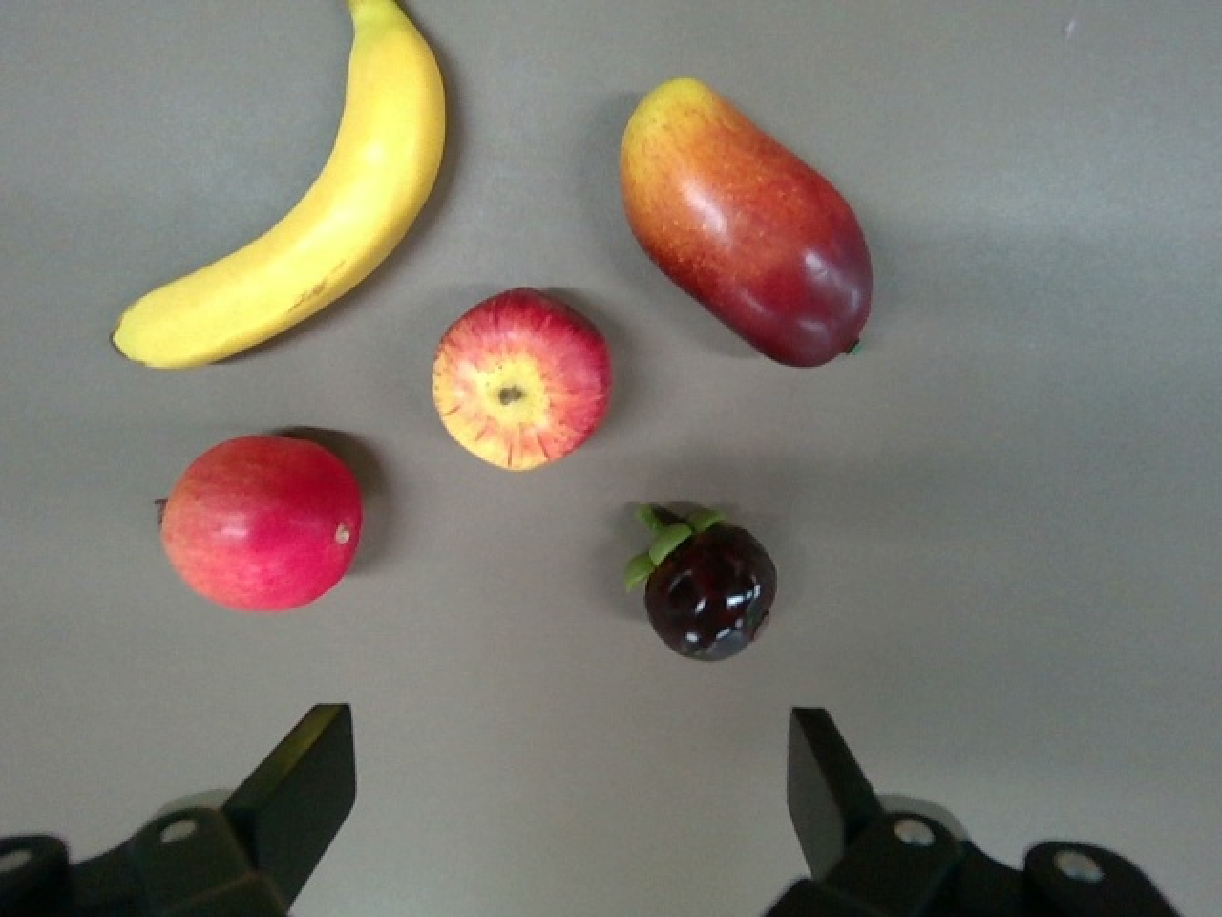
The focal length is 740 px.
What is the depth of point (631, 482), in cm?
35.3
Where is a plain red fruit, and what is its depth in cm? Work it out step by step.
Position in the image: (260, 522)
Endpoints: (261, 434), (261, 612)
Size in the image = 612 − 434 = 178 px
Physical size ≈ 7.6 cm
Depth = focal length × physical size ÷ size in the image = 740 × 7.6 ÷ 178 = 31.6 cm
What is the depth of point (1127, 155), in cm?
30.1
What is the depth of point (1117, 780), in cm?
39.3
